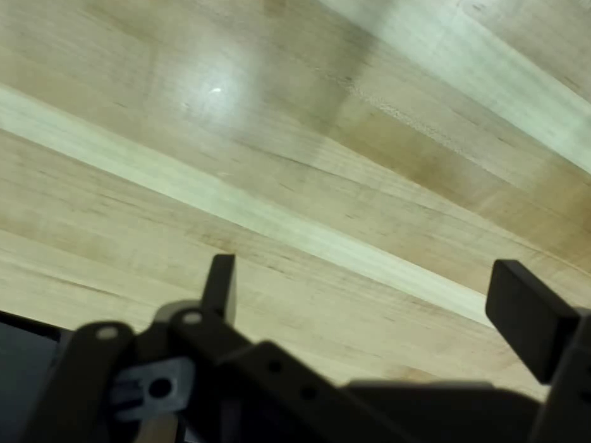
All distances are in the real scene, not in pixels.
The segment joining the spot at column 117, row 290 and the spot at column 542, row 107 has a length of 28 cm.
Behind the spot at column 455, row 172, at a greater camera distance, sits the spot at column 322, row 275, by 6 cm.
From where the picture was taken, the spot at column 79, row 337 is about 10 cm away.
